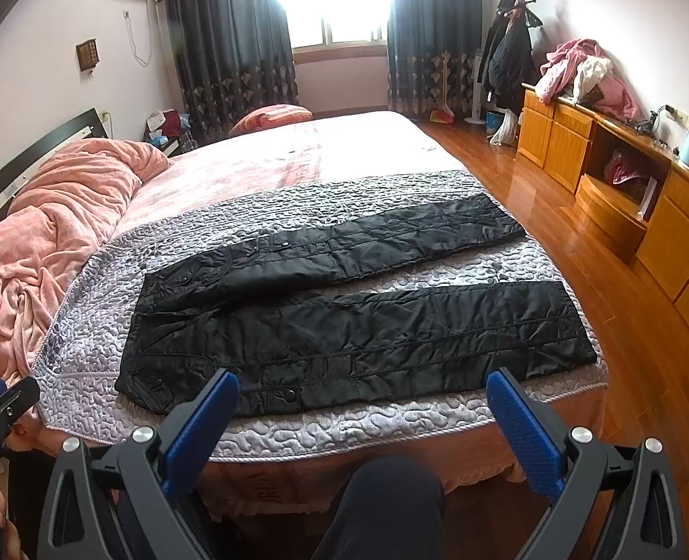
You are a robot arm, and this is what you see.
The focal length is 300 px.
Depth-wise, the spot at <317, 123> exceeds the spot at <322, 149> by 37.2cm.
The spot at <436, 339> is at a depth of 48.5cm.
Depth-wise, of the spot at <140, 233> and the spot at <264, 396>, the nearer is the spot at <264, 396>.
